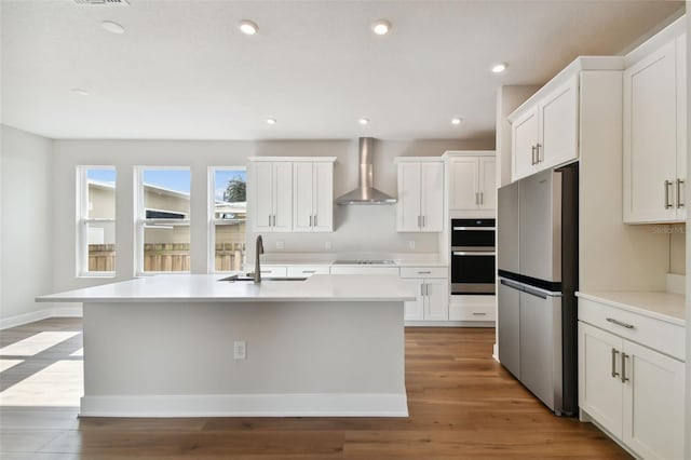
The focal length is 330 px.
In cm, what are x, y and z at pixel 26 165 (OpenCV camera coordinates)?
(-447, -90, 464)

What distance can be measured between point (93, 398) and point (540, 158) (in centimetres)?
371

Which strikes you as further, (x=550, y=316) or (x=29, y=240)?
(x=29, y=240)

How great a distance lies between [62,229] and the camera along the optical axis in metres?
5.06

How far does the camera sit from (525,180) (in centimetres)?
259

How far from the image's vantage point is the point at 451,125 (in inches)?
170

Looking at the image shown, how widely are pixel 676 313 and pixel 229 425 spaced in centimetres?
254

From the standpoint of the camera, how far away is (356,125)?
14.2 feet

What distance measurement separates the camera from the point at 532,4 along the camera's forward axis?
80.7 inches

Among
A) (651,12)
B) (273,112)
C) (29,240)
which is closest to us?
(651,12)

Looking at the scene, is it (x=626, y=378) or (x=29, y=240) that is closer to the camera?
(x=626, y=378)

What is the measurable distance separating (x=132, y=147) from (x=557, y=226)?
5.66m

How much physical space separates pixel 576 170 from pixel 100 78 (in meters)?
3.98

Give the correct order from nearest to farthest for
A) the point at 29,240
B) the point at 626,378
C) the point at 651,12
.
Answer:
the point at 626,378 → the point at 651,12 → the point at 29,240

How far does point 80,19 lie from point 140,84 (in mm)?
922

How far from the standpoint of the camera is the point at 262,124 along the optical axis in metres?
4.30

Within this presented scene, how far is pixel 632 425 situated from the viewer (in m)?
1.76

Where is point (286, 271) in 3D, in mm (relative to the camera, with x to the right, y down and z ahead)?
(-804, 568, 4527)

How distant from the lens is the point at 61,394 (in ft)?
8.37

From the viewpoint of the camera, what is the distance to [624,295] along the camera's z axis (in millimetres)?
2061

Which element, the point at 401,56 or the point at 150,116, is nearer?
the point at 401,56

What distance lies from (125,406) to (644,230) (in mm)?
3623

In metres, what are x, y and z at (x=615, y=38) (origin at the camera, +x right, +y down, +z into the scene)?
(1.96, -1.39, 2.39)
